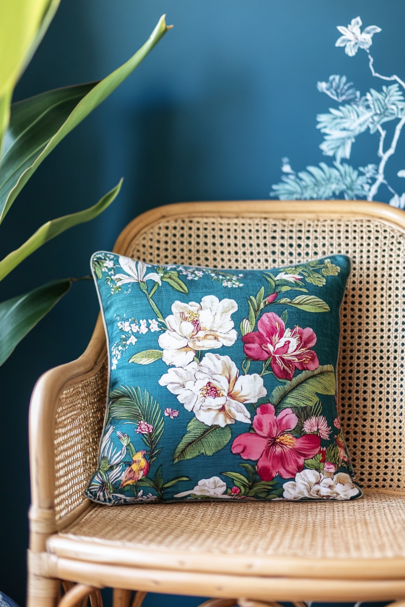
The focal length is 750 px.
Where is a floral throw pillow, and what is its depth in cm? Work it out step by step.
Position in the image: (221, 383)
Endpoints: (110, 356), (336, 409)
Span in the image = sqrt((336 - 110)^2 + (409 - 356)^2) = 232 px
Physical span: about 41.1 cm
Distance = focal length * physical span / span in the image = 750 * 41.1 / 232 = 132.9 cm
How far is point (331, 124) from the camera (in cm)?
167.6
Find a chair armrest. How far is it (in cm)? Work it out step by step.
Position in the image: (65, 437)
Endpoints: (42, 548), (100, 317)
Span in the image = sqrt((100 - 42)^2 + (548 - 317)^2) = 238 px
Physical span: about 39.7 cm
Distance = focal length * physical span / span in the image = 750 * 39.7 / 238 = 125.1 cm
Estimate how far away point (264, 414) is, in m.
1.32
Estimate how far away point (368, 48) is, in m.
1.65
